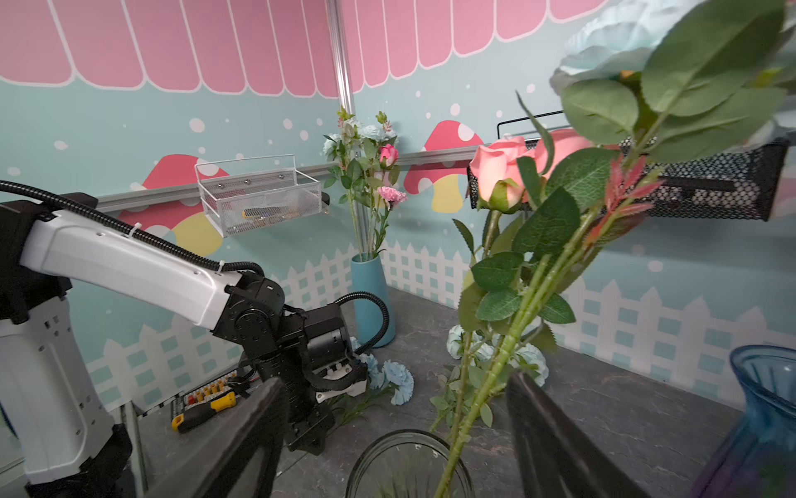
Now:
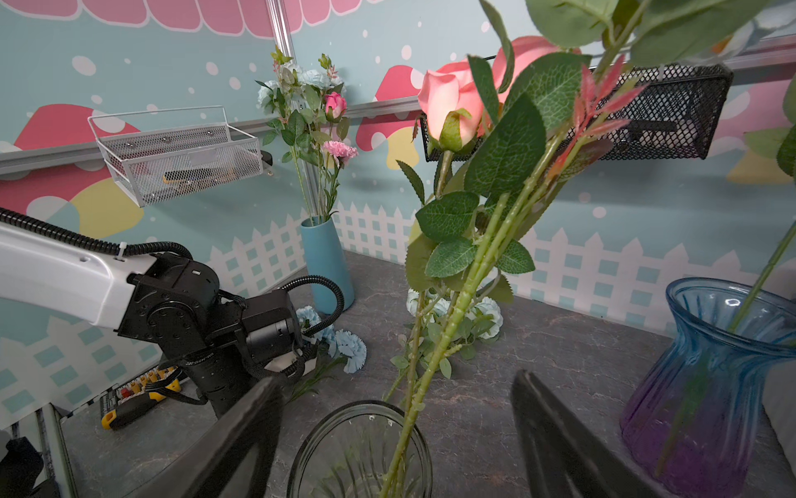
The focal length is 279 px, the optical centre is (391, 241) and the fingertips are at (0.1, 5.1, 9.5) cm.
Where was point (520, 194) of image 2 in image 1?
[560, 255]
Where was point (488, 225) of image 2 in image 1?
[531, 279]
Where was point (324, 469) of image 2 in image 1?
[374, 490]
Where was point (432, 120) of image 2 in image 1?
[482, 184]
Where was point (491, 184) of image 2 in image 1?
[534, 246]
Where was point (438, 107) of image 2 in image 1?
[488, 175]
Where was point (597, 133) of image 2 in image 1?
[626, 212]
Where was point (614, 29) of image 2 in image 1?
[636, 135]
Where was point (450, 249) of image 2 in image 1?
[498, 297]
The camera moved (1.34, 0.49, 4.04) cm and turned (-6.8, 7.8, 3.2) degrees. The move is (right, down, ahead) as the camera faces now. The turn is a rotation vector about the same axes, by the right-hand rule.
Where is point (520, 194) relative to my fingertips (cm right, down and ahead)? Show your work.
Match in image 1: (560, 255)
Lens distortion: small, but non-square pixels can throw off triangulation
Depth by eye ≈ 14.6 cm
Right of the camera ≈ 6.7 cm
Down from the camera ≈ -2.3 cm
Offset = (right, down, depth) − fingertips = (6.7, -2.3, 14.6) − (0.1, 5.1, 9.5) = (6.6, -7.4, 5.1) cm
Between the fingers? no
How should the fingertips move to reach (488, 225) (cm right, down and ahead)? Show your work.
Match in image 1: (531, 279)
Lens distortion: small, but non-square pixels can throw off triangulation
Depth by eye ≈ 15.5 cm
Right of the camera = (x − centre x) × depth ÷ focal length = (488 − 391) × 15.5 ÷ 279 = 5.4 cm
Down from the camera = (y − centre y) × depth ÷ focal length = (225 − 241) × 15.5 ÷ 279 = -0.9 cm
Offset = (right, down, depth) − fingertips = (5.4, -0.9, 15.5) − (0.1, 5.1, 9.5) = (5.3, -6.0, 6.0) cm
Between the fingers? no
